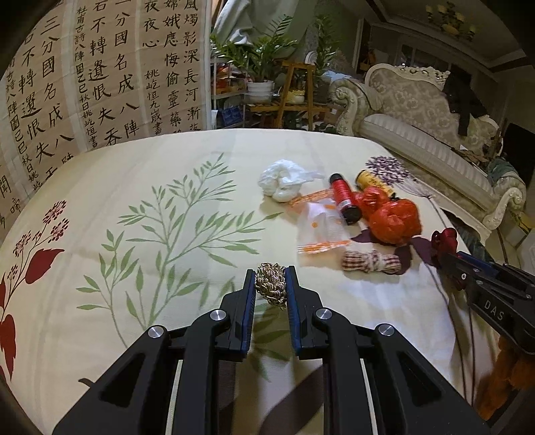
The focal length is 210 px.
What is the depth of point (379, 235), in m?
0.171
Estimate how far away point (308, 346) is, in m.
0.065
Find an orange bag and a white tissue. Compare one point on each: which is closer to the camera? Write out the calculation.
Orange bag: at (396, 221), depth: about 15.8 cm
White tissue: at (281, 181), depth: about 19.3 cm
Comparison: 15.8 < 19.3
Closer to the camera: orange bag
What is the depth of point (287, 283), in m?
0.107
